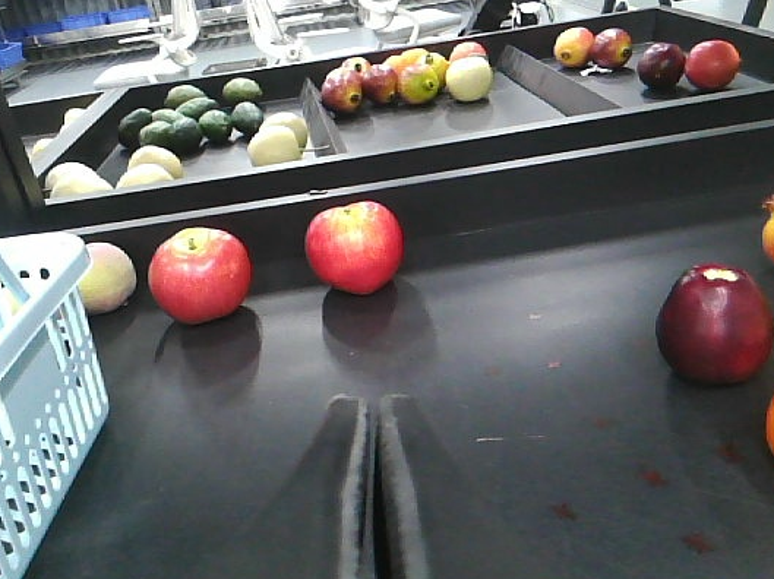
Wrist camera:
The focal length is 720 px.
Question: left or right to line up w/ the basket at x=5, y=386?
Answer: left

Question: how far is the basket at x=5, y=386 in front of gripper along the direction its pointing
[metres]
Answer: 0.28 metres

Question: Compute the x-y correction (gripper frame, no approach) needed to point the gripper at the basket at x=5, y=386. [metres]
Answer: 0.21 metres left, 0.15 metres down

